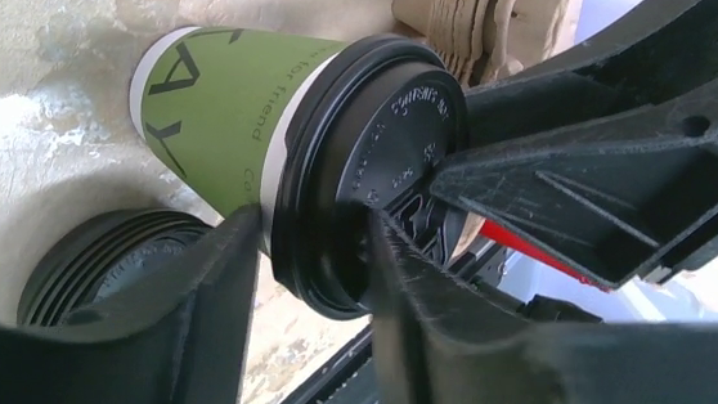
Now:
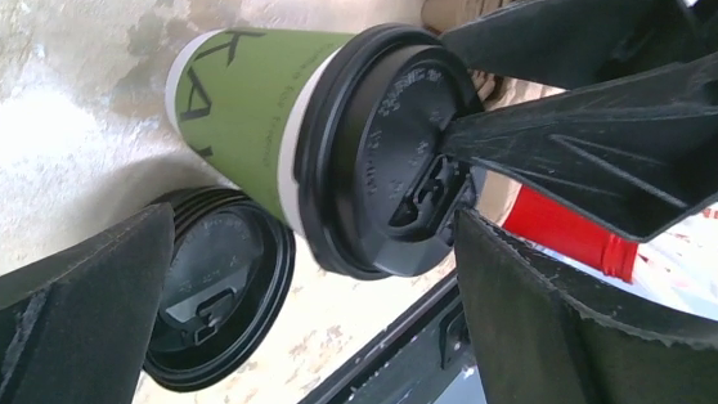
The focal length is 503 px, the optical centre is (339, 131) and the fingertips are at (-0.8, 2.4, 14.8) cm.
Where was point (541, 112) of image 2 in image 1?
[534, 147]
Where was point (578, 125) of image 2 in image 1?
[567, 162]
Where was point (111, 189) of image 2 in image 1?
[23, 217]
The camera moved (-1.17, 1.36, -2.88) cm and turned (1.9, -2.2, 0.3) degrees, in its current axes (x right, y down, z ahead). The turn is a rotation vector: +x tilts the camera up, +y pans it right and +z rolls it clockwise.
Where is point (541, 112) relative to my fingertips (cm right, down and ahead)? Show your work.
In image 1: (534, 147)
Lens distortion: small
With the camera's turn undone = (534, 147) rotated by (-1.9, 2.2, -0.3) degrees = (557, 163)
Parallax in y = 163 - 112 = 51 px
Pixels from centre = 163 - 131 = 32 px
Depth = (focal length * move down - pixels from centre * move ahead) / parallax = (503 * 1.36 - 32 * (-2.88)) / 51 = (684.08 - (-92.16)) / 51 = 776.24 / 51 = 15.2 cm
Right of the camera = (x - centre x) * depth / focal length = (541 - 339) * 15.2 / 503 = 6.1 cm
Down from the camera = (y - centre y) * depth / focal length = (112 - 131) * 15.2 / 503 = -0.6 cm
Offset = (right, down, depth) - fingertips = (6.1, -0.6, 15.2) - (-0.8, 2.4, 14.8) = (6.9, -3.0, 0.4) cm
Would the fingertips close on that exact spot? no
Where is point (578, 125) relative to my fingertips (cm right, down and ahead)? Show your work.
In image 1: (567, 162)
Lens distortion: small
With the camera's turn undone = (567, 162) rotated by (-1.9, 2.2, -0.3) degrees = (592, 178)
Parallax in y = 178 - 125 = 53 px
Pixels from centre = 178 - 131 = 47 px
Depth = (focal length * move down - pixels from centre * move ahead) / parallax = (503 * 1.36 - 47 * (-2.88)) / 53 = (684.08 - (-135.36)) / 53 = 819.44 / 53 = 15.5 cm
Right of the camera = (x - centre x) * depth / focal length = (578 - 339) * 15.5 / 503 = 7.4 cm
Down from the camera = (y - centre y) * depth / focal length = (125 - 131) * 15.5 / 503 = -0.2 cm
Offset = (right, down, depth) - fingertips = (7.4, -0.2, 15.5) - (-0.8, 2.4, 14.8) = (8.2, -2.6, 0.7) cm
Would the fingertips close on that exact spot? no
